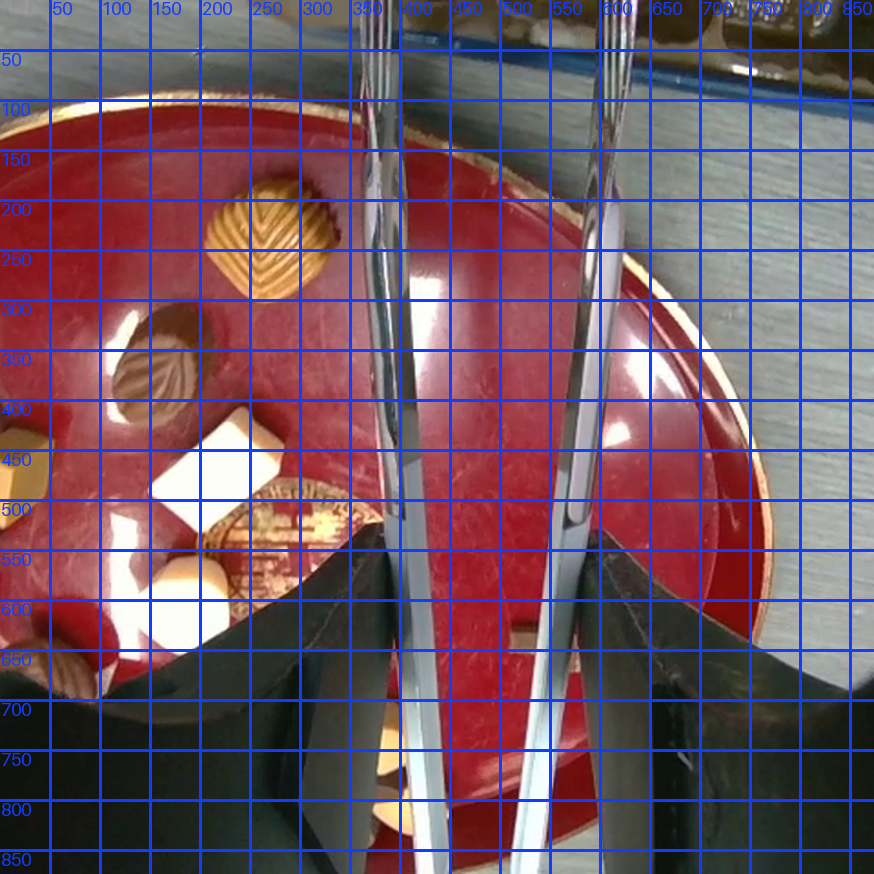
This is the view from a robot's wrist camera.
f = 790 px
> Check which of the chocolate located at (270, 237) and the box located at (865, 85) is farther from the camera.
The chocolate
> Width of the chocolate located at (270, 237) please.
1.3 inches
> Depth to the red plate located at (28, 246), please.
8.4 inches
